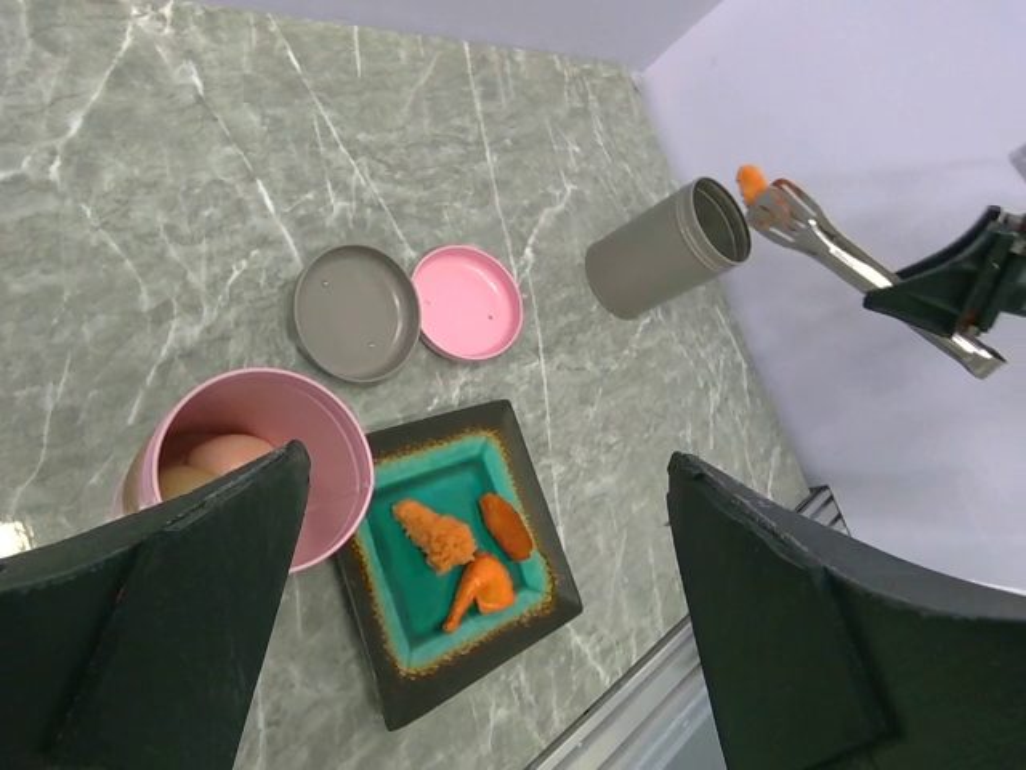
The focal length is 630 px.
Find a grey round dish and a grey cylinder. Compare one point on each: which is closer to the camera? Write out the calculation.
Grey round dish: at (355, 300), depth: about 52.5 cm
Grey cylinder: at (693, 236), depth: about 63.0 cm
Depths: 52.5 < 63.0
Closer: grey round dish
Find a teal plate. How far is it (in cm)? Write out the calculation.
Pixel: (440, 461)
Edges: (413, 424), (486, 672)
Size in pixels = sqrt((486 - 413)^2 + (672 - 424)^2) = 259 px
Actual size: about 20.5 cm
Distance from the camera = focal length * actual size / size in pixels = 630 * 20.5 / 259 = 49.9 cm
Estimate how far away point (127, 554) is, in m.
0.08
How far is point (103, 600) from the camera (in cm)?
7.6
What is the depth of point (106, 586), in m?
0.08
